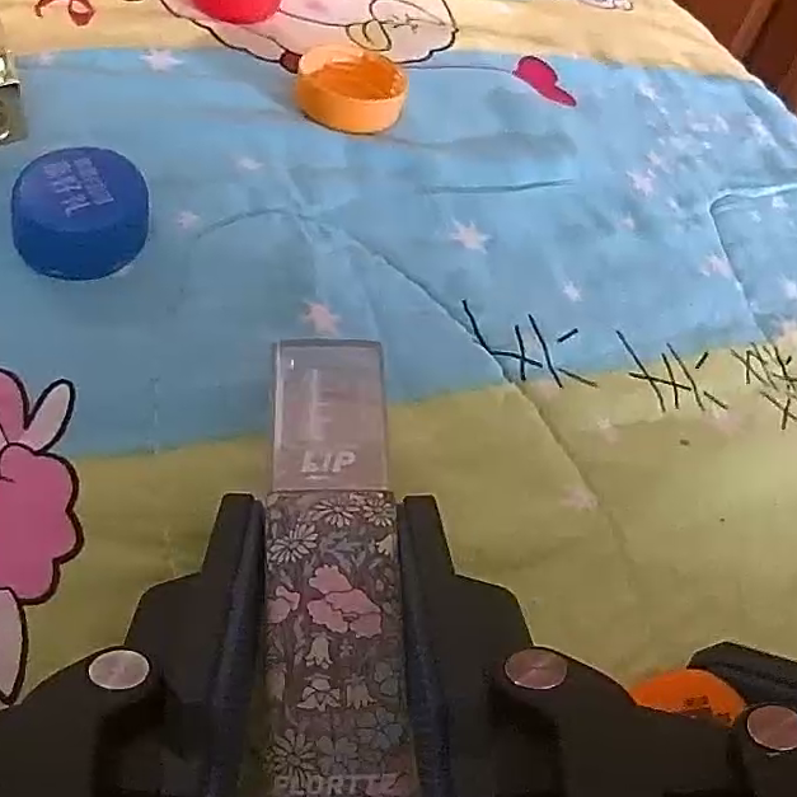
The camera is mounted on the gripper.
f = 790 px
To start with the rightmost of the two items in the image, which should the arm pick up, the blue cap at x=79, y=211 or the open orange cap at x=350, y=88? The open orange cap
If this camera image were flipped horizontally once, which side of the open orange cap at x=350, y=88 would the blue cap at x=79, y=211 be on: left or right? Right
